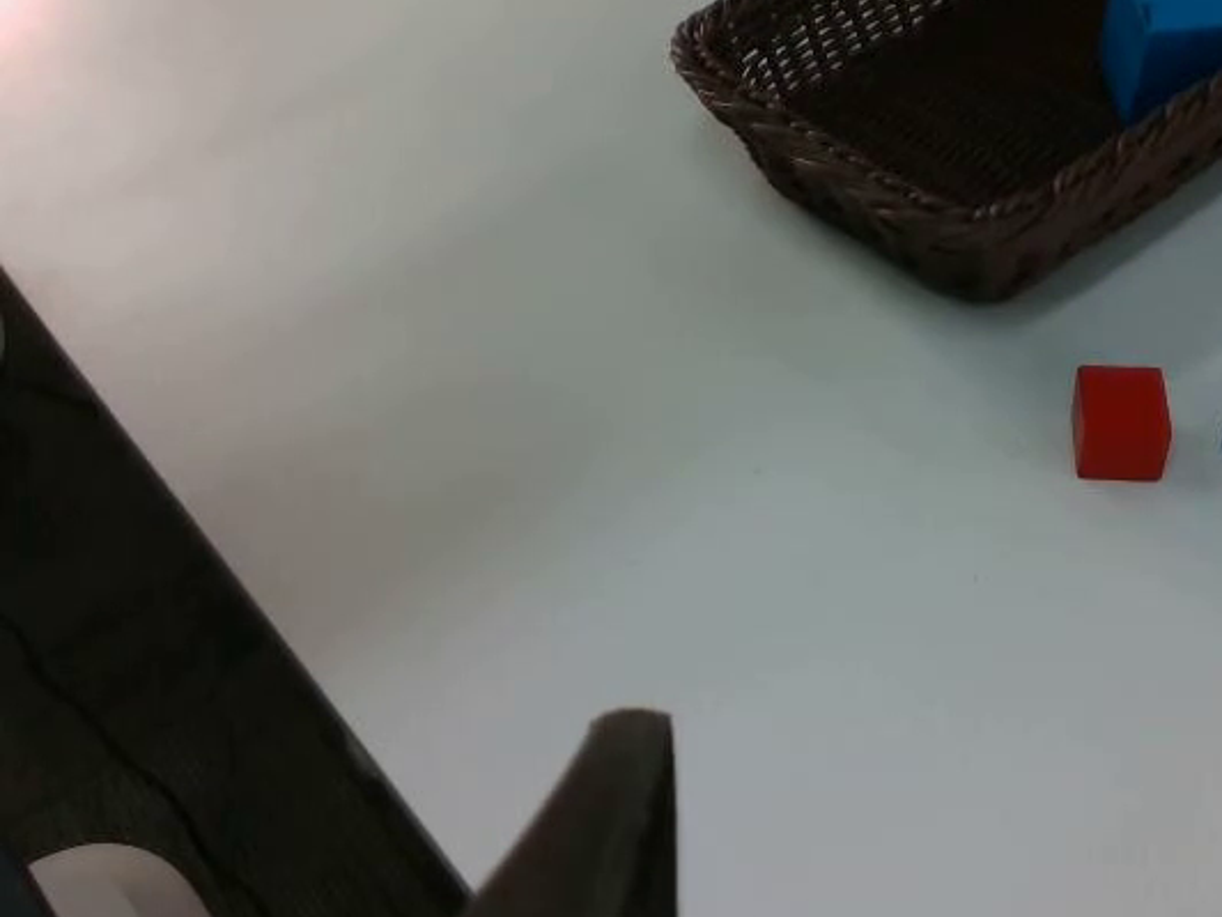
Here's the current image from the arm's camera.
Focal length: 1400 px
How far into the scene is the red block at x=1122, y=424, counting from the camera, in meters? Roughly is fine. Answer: Approx. 0.48 meters.
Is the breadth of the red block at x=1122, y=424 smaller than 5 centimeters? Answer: Yep.
